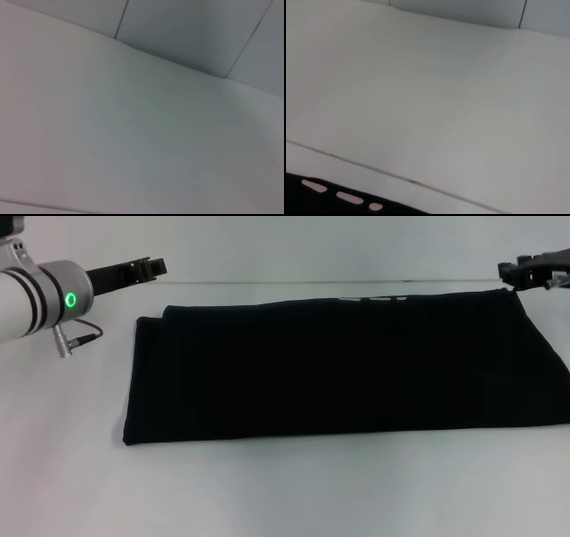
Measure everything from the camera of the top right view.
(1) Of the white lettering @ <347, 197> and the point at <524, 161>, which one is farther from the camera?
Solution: the point at <524, 161>
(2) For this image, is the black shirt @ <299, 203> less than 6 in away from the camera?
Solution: nope
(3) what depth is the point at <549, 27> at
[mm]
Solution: ~717 mm
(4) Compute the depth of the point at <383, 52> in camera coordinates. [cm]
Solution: ~60.0 cm
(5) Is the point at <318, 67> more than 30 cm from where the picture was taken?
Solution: yep
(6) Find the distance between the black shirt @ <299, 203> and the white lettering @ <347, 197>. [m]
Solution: ~0.050 m
